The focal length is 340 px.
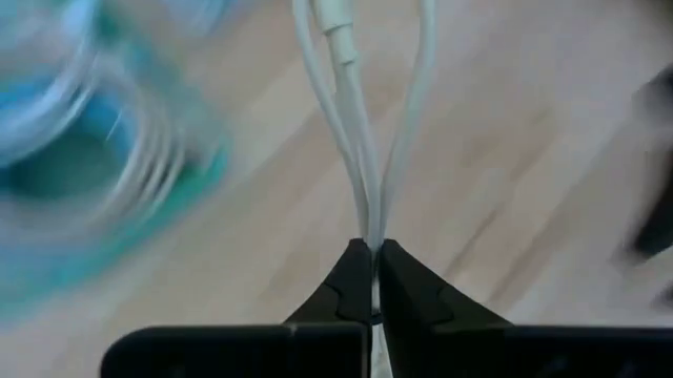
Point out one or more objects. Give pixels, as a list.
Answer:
- white cable [358,138]

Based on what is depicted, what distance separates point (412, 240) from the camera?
0.303m

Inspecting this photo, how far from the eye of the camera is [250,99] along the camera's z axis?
30.4 centimetres

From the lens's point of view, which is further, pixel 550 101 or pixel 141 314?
pixel 550 101

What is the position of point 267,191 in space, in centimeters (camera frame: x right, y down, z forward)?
(-6.2, -0.1, 29.4)

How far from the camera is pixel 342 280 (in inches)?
3.01

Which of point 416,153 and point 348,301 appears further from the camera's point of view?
point 416,153

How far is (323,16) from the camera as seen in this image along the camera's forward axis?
0.105m

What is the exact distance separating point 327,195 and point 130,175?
149mm

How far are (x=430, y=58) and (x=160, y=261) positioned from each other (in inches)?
12.02

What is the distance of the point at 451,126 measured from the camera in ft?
1.062

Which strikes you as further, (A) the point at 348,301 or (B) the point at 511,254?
(B) the point at 511,254

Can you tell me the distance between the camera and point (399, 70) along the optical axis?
0.326 m

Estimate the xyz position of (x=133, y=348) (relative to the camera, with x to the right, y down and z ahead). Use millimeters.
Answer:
(-22, 17, 36)

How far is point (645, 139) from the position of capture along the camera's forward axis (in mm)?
347

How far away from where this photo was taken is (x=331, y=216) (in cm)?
29.8

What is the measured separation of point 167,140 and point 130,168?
0.102 ft

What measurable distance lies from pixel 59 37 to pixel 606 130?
482 millimetres
